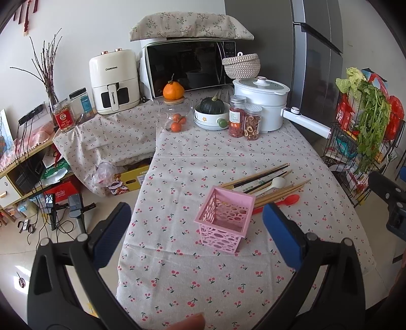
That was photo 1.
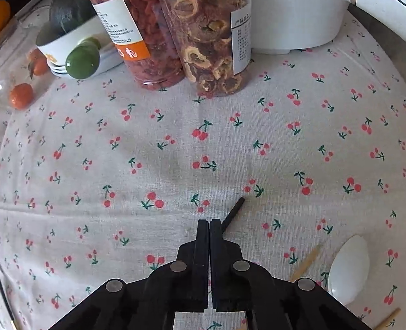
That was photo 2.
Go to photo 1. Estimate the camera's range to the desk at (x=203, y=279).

21.3 cm

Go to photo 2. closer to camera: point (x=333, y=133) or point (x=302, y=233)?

point (x=302, y=233)

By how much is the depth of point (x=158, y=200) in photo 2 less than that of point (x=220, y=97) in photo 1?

66.5 cm

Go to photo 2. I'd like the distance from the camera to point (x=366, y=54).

16.8 cm

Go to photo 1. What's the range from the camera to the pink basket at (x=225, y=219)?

30.1 cm

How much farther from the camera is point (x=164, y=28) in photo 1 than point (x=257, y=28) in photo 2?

29.8 cm

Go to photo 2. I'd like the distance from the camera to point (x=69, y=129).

18.5 cm

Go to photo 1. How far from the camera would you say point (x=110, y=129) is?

63.4 cm

